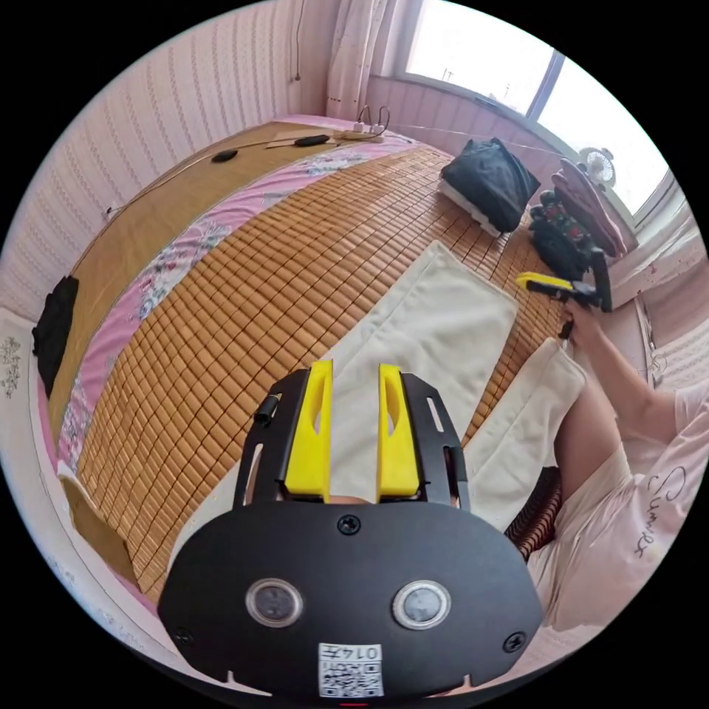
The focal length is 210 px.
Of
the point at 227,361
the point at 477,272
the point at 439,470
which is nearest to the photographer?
the point at 439,470

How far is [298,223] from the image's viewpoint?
0.429 m

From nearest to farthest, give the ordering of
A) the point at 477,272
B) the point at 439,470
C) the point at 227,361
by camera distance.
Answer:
the point at 439,470, the point at 227,361, the point at 477,272

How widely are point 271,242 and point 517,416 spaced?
631 millimetres

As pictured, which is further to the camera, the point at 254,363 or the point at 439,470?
the point at 254,363

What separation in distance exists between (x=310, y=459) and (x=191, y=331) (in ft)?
1.375

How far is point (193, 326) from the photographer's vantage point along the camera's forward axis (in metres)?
0.336

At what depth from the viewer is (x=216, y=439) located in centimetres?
28.2

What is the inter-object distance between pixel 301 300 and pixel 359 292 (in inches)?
4.30

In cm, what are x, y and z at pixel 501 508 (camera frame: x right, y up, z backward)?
(27.2, -27.7, -27.6)

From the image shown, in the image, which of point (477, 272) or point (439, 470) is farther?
point (477, 272)

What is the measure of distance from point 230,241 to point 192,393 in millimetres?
362

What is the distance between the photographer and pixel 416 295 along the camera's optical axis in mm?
386

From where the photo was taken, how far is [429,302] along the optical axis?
1.257 feet

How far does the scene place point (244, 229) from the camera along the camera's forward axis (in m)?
0.413

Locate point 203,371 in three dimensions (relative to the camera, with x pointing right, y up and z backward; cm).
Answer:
(-27.6, -1.8, -31.2)

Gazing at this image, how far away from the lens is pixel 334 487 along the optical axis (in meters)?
0.275

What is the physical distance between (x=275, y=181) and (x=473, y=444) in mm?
874

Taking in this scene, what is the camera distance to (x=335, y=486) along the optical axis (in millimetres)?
275

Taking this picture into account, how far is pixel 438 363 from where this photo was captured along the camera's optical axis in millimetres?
348

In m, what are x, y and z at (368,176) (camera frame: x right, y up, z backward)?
(0.035, 0.612, -0.525)

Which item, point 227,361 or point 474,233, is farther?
point 474,233

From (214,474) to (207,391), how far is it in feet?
0.468
